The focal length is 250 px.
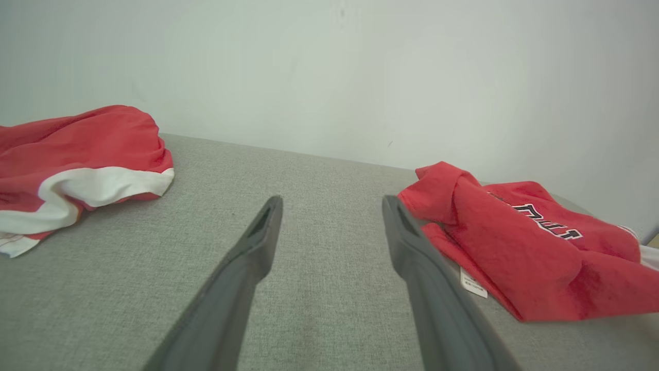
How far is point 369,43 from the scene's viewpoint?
1.632 feet

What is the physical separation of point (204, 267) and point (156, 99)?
1.506ft

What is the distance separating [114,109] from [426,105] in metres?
0.564

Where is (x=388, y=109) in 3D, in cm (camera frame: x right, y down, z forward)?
(13.8, -15.2, 56.2)

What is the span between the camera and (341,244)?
0.768 feet

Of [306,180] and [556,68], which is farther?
[556,68]

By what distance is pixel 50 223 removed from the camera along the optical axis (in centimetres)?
17.6

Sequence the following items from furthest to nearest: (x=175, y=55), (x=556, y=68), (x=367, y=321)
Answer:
(x=556, y=68)
(x=175, y=55)
(x=367, y=321)

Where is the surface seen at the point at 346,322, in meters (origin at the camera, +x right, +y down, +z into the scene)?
(0.014, 0.102, 0.175)

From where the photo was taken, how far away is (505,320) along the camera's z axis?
202 millimetres

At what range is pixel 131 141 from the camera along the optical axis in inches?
10.86

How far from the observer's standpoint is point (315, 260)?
0.695 feet

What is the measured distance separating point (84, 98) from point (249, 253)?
64.0cm

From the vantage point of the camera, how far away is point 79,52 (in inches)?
17.60

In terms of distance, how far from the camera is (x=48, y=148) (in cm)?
24.6

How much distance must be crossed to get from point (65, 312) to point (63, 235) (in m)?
0.071

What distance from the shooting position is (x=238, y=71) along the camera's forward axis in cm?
49.5

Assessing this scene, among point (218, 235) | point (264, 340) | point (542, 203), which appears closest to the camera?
point (264, 340)

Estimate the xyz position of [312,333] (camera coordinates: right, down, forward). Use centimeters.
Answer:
(-0.9, 10.3, 16.5)

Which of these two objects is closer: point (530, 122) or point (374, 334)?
point (374, 334)

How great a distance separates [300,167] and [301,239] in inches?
5.84

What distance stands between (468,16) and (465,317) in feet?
2.037
